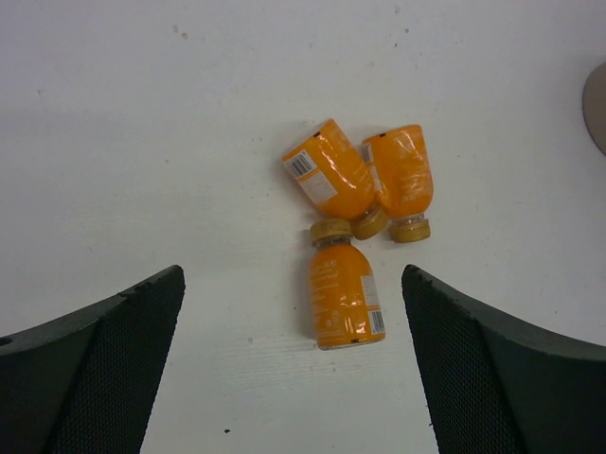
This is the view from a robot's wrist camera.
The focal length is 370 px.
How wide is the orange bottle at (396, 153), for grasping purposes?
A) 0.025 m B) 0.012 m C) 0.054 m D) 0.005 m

C)

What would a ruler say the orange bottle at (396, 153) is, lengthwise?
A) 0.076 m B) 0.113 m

B)

